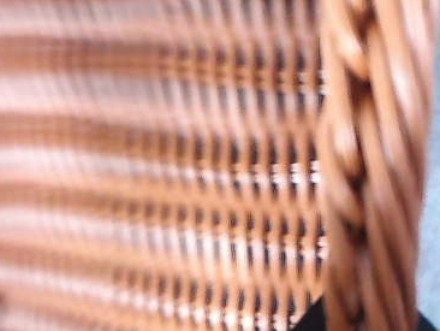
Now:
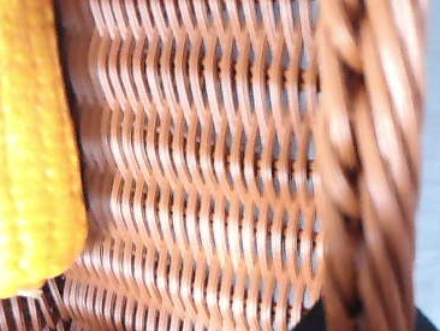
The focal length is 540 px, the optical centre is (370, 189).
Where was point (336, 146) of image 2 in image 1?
moved
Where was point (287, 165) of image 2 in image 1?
moved
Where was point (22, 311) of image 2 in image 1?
out of view
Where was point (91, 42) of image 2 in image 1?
out of view
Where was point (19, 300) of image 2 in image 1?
out of view
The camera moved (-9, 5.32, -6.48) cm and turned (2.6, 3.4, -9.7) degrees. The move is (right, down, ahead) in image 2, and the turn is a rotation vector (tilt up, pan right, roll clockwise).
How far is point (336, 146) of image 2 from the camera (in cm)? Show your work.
In image 1: it moved, so can't triangulate
Depth by eye ≈ 7.9 cm
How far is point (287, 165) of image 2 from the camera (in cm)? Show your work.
In image 1: it moved, so can't triangulate
Depth by eye ≈ 17.0 cm
